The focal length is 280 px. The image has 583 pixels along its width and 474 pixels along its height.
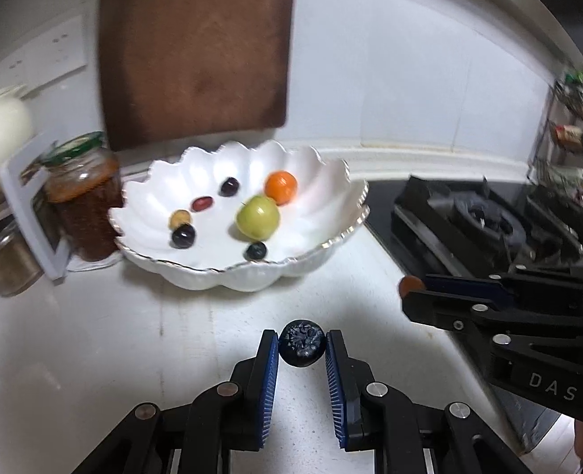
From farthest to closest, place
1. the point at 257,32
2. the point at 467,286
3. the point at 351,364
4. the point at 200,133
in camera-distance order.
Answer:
1. the point at 200,133
2. the point at 257,32
3. the point at 467,286
4. the point at 351,364

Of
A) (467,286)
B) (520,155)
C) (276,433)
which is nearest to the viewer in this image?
(467,286)

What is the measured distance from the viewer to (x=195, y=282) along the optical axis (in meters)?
0.205

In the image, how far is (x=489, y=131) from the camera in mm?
538

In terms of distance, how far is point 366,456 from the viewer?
5.43 inches

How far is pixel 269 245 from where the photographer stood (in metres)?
0.302

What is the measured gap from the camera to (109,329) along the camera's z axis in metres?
0.214

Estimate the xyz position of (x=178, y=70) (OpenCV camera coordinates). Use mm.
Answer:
(-151, -227, 297)

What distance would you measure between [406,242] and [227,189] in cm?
25.2

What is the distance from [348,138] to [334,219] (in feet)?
0.741

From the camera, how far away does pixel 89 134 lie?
0.252 meters

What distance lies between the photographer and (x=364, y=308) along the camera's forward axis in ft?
0.808

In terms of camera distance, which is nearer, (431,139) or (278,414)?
(278,414)

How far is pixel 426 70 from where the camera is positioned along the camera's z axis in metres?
0.413

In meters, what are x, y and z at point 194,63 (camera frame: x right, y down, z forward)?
(-0.129, -0.236, 0.299)

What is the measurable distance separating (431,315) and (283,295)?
6.15 inches

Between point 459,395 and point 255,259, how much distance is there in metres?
0.233

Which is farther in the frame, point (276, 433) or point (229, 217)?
point (229, 217)

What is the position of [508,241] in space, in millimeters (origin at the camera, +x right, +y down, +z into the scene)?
(270, -3, 266)

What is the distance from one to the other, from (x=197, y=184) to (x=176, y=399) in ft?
0.956

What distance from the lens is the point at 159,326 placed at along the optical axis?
0.223 meters

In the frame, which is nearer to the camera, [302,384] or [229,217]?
[302,384]

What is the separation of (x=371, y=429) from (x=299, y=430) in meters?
0.127
